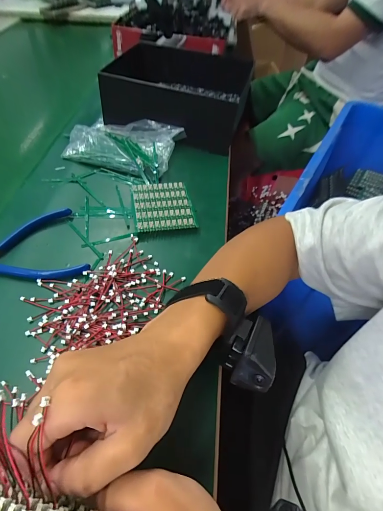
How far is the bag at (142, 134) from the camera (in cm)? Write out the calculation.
Opposite edges: (71, 130), (172, 154)
Actual size: about 16.9 cm
Apparent size = sqrt((172 - 71)^2 + (154 - 130)^2) = 104 px
Focal length: about 280 px
Distance from the camera = focal length * actual size / apparent size = 280 * 16.9 / 104 = 45.5 cm
